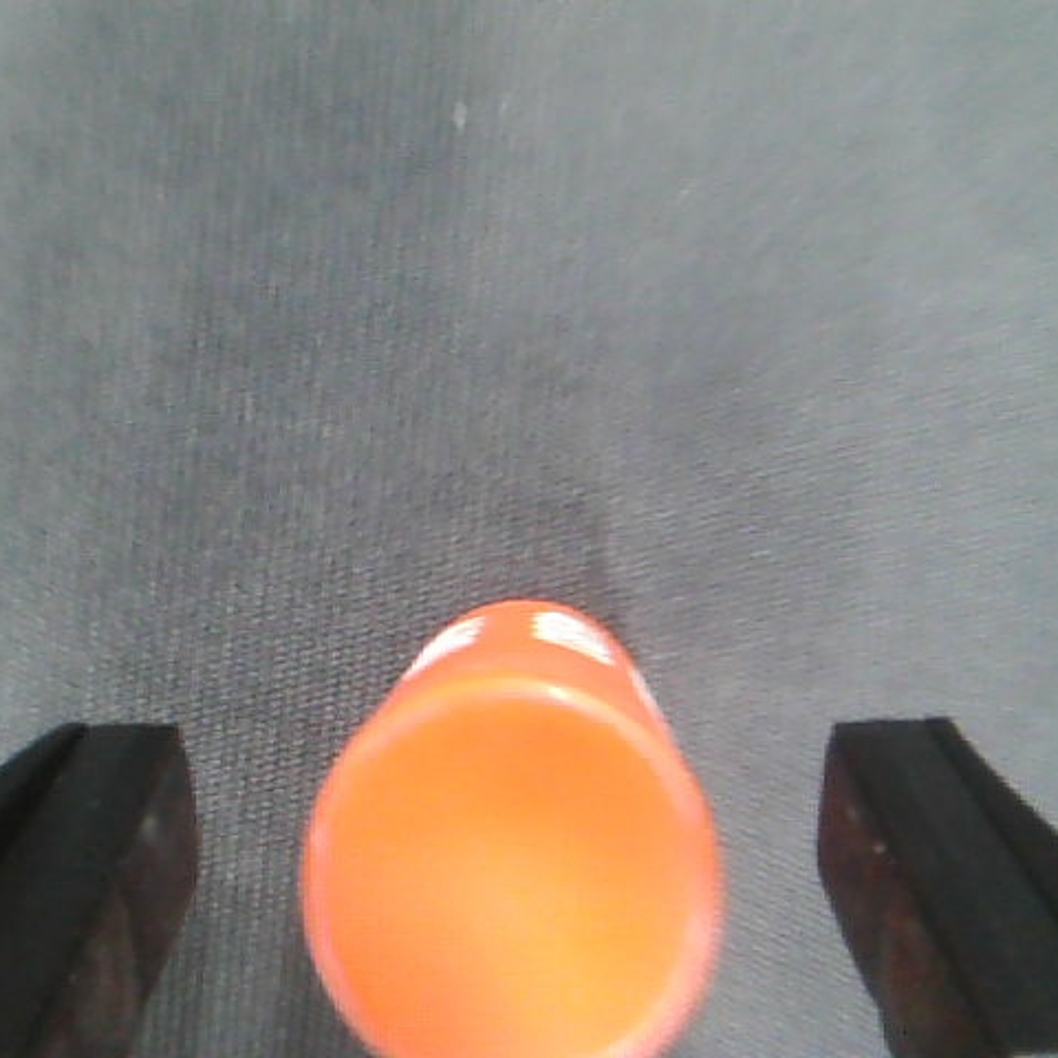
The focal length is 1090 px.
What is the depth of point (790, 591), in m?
0.189
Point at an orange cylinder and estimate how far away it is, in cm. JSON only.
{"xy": [512, 865], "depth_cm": 11.8}
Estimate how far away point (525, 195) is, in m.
0.193
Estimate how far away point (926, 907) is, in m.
0.083
